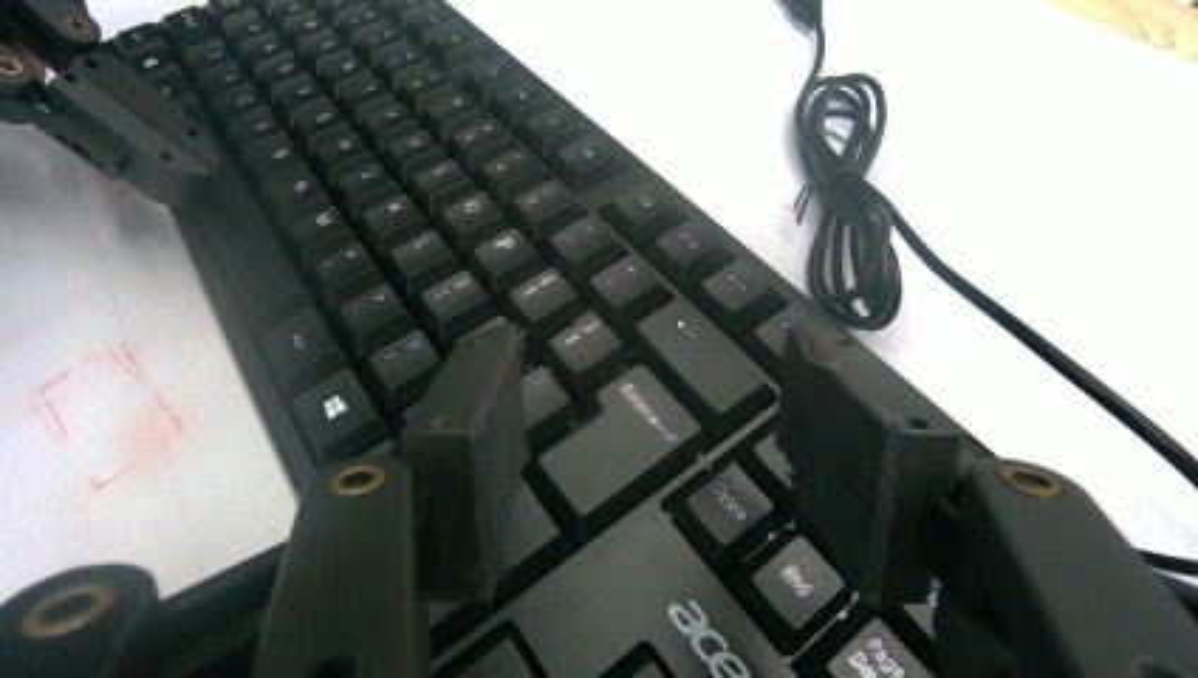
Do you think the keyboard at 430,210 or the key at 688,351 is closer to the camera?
The key is closer.
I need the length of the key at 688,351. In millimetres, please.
Approximately 34 mm.
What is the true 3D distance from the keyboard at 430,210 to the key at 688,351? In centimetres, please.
It's about 8.8 cm.
